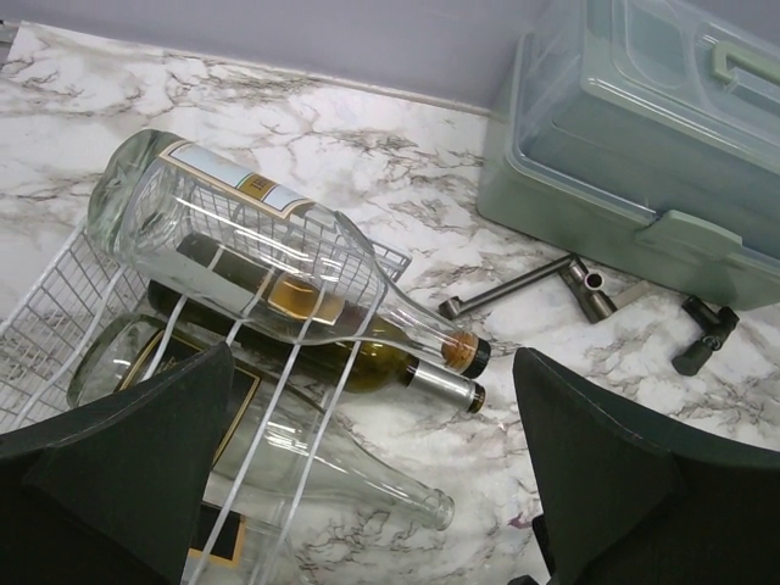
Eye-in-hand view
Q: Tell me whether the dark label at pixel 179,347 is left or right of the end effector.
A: left
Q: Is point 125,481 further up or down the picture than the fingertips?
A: down
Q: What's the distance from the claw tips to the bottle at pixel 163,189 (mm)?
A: 192
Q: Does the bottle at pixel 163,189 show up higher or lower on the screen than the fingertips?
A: higher
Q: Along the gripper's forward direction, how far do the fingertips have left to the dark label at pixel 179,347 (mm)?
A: 101
